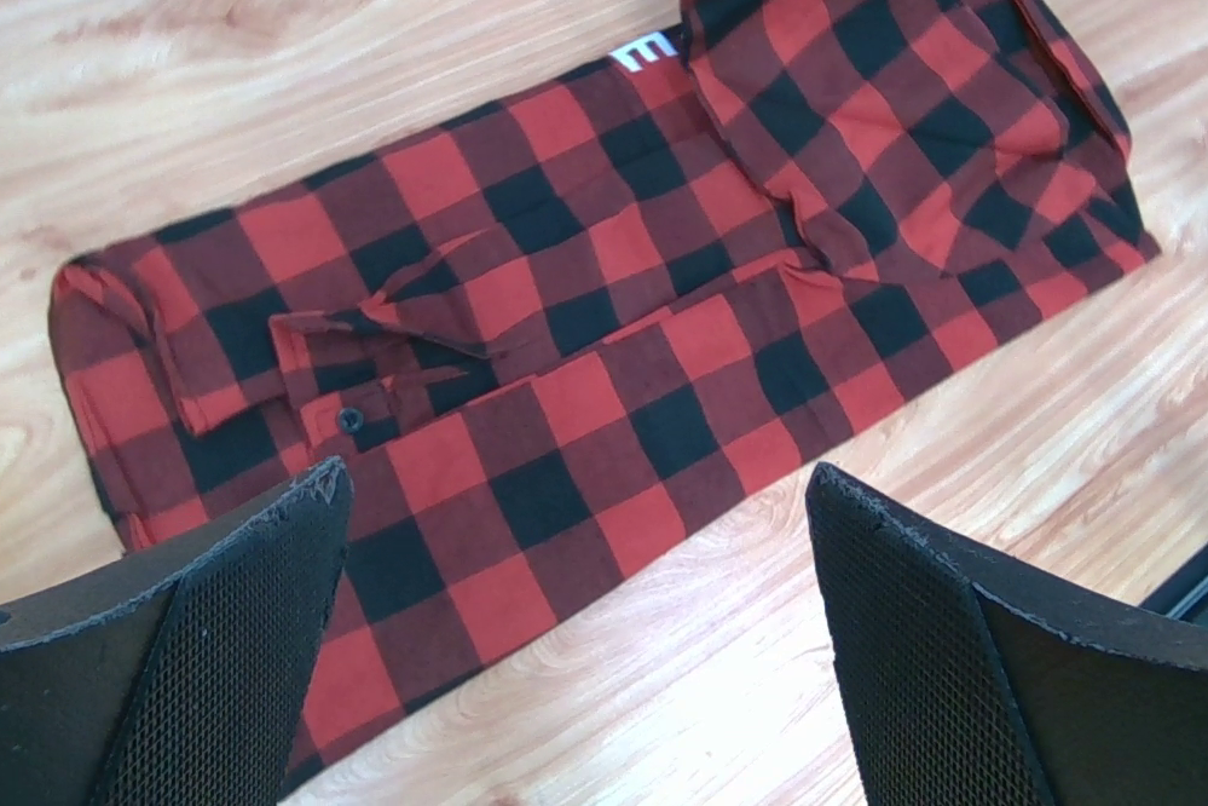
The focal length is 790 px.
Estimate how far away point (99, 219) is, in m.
0.396
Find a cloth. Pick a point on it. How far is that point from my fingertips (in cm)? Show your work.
Where the fingertips would meet: pixel (576, 478), depth ≈ 14.9 cm
Cloth: pixel (572, 311), depth ≈ 42.0 cm
Forward = object depth − fingertip depth = 42.0 − 14.9 = 27.1 cm
Right of the fingertips ≈ -0.4 cm
Down from the fingertips ≈ -5.4 cm
Distance = √(forward² + right² + down²) = √(27.1² + (-0.4)² + (-5.4)²) = 27.6 cm
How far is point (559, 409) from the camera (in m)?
0.401
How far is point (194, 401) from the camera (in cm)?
36.0
